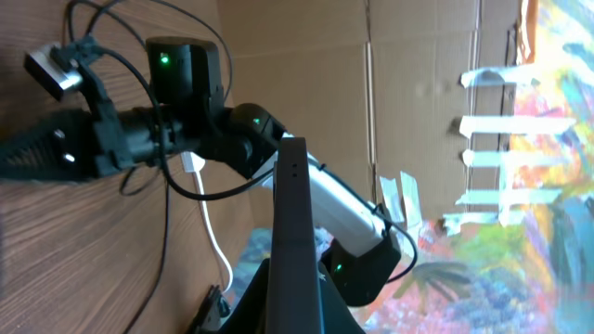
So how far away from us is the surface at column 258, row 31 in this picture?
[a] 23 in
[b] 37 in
b
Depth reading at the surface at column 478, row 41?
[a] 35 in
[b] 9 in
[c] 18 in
a
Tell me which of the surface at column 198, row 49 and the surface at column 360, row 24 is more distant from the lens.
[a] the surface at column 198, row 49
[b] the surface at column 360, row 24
b
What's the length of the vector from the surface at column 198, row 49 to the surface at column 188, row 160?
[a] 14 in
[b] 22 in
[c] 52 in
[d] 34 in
a
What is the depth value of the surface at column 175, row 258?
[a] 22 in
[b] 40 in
a
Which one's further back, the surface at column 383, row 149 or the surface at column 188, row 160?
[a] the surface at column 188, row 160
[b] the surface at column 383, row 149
b
